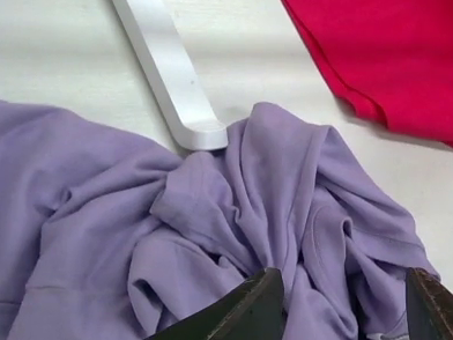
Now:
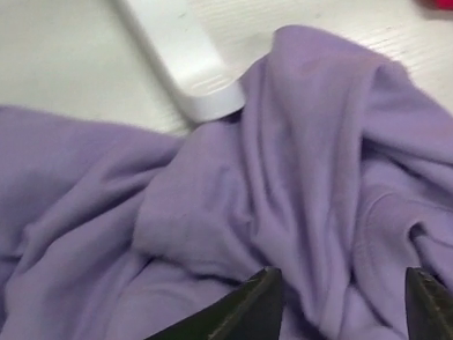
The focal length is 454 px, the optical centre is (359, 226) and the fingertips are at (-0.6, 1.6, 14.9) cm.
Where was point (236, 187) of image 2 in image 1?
[225, 190]
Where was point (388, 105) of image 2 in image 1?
[332, 154]
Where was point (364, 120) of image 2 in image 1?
[319, 158]
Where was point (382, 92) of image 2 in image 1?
[330, 144]
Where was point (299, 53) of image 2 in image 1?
[273, 117]
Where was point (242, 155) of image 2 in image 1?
[227, 173]
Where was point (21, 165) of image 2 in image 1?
[77, 147]
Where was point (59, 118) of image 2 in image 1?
[102, 124]
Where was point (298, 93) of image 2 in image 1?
[275, 137]
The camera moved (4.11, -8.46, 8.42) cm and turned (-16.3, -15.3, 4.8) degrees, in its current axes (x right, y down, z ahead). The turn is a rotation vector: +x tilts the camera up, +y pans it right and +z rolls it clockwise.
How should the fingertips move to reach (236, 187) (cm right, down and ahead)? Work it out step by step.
In image 1: (225, 190)
Lens distortion: small
Corrected for the turn = (225, 190) rotated by (16.3, 15.3, -4.8) degrees = (338, 64)
Parallax in y = 64 - 187 = -123 px
Pixels from centre = 64 - 226 = -162 px
Depth = (focal length × move down - pixels from centre × move ahead) / parallax = (454 × (-8.46) - (-162) × 8.42) / (-123) = (-3840.84 - (-1364.04)) / (-123) = -2476.8 / (-123) = 20.1 cm
Right of the camera = (x - centre x) × depth / focal length = (236 - 359) × 20.1 / 454 = -5.4 cm
Down from the camera = (y - centre y) × depth / focal length = (187 - 226) × 20.1 / 454 = -1.7 cm
From the fingertips = (right, down, depth) - fingertips = (-5.4, -1.7, 20.1) - (-0.6, 1.6, 14.9) = (-4.8, -3.3, 5.2) cm
Would the fingertips close on that exact spot? no
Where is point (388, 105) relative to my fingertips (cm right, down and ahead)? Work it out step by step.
In image 1: (332, 154)
Lens distortion: small
Corrected for the turn = (332, 154) rotated by (16.3, 15.3, -4.8) degrees = (446, 5)
Parallax in y = 5 - 105 = -100 px
Pixels from centre = 5 - 226 = -221 px
Depth = (focal length × move down - pixels from centre × move ahead) / parallax = (454 × (-8.46) - (-221) × 8.42) / (-100) = (-3840.84 - (-1860.82)) / (-100) = -1980.02 / (-100) = 19.8 cm
Right of the camera = (x - centre x) × depth / focal length = (388 - 359) × 19.8 / 454 = 1.3 cm
Down from the camera = (y - centre y) × depth / focal length = (105 - 226) × 19.8 / 454 = -5.3 cm
From the fingertips = (right, down, depth) - fingertips = (1.3, -5.3, 19.8) - (-0.6, 1.6, 14.9) = (1.9, -6.9, 4.9) cm
Would the fingertips close on that exact spot? no
